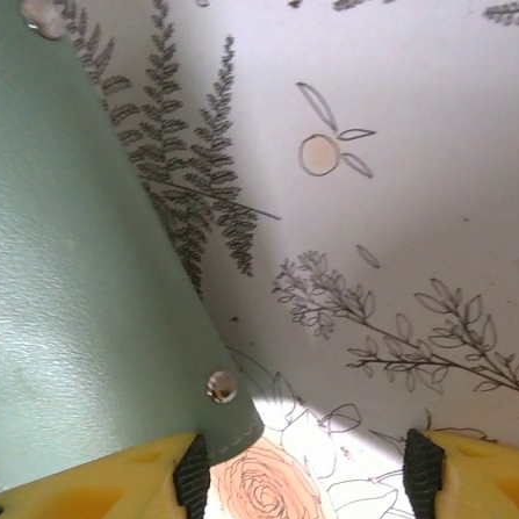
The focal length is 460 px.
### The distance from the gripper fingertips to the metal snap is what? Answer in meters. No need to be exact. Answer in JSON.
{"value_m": 0.02}

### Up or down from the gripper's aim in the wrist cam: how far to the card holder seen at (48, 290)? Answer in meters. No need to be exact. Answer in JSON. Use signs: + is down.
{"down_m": -0.03}

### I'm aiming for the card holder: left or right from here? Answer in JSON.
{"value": "left"}

